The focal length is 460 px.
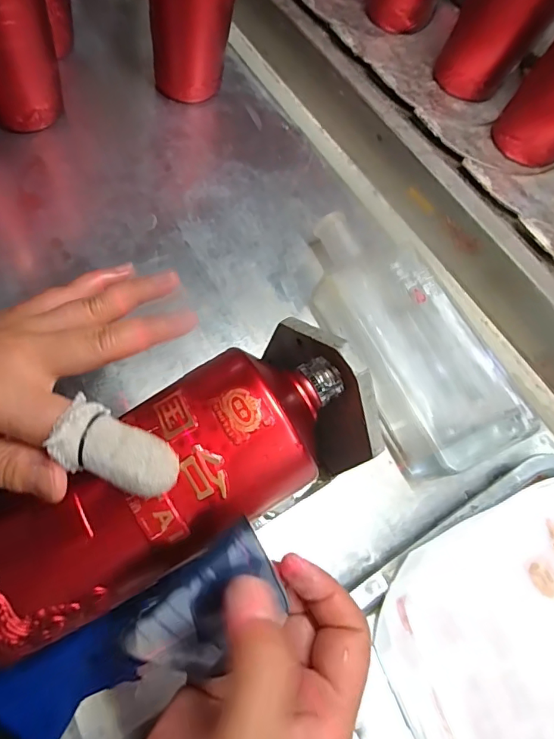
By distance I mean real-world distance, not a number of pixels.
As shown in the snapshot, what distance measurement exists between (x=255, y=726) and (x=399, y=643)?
0.19 m

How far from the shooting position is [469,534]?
1.175 ft

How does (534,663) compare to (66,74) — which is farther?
(66,74)

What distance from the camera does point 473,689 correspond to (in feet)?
1.12

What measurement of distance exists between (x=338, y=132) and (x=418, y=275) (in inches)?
10.39

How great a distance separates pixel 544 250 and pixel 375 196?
6.92 inches

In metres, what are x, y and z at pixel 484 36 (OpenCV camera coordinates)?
(0.209, -0.342, 0.464)

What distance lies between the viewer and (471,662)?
0.35 m

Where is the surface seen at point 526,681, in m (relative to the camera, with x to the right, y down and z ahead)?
(0.157, 0.197, 0.352)

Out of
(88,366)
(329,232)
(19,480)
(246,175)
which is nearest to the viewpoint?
(19,480)

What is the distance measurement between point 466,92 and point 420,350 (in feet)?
1.11

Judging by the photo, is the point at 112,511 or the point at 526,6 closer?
the point at 112,511

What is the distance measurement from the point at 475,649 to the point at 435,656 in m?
0.03

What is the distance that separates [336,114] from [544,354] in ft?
1.13

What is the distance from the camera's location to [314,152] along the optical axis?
0.49m

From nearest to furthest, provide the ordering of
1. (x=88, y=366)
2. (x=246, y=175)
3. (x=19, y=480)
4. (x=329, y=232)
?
1. (x=19, y=480)
2. (x=88, y=366)
3. (x=329, y=232)
4. (x=246, y=175)

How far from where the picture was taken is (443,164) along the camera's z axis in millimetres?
461

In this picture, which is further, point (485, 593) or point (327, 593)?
point (485, 593)

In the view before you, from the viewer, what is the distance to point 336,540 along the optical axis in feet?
1.19

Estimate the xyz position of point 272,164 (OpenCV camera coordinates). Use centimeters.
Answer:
(-0.7, -21.9, 47.1)

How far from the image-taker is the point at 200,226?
41.9 centimetres

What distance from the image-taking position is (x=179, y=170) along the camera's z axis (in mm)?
439

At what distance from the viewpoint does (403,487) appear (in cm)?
38.2
